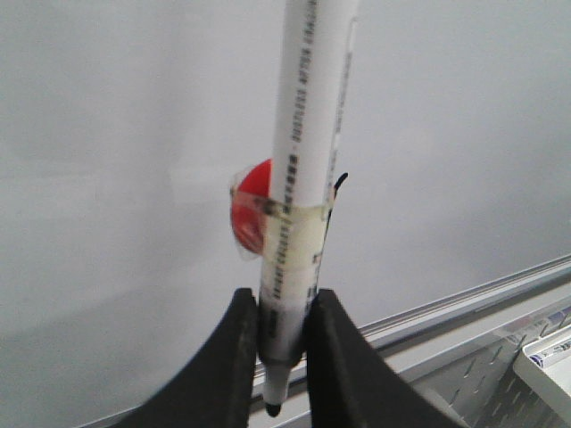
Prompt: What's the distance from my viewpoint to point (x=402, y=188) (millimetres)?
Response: The camera is 218 mm from point (x=402, y=188).

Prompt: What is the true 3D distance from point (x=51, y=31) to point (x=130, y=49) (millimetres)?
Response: Roughly 20 mm.

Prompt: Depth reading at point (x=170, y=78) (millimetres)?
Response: It's about 136 mm away.

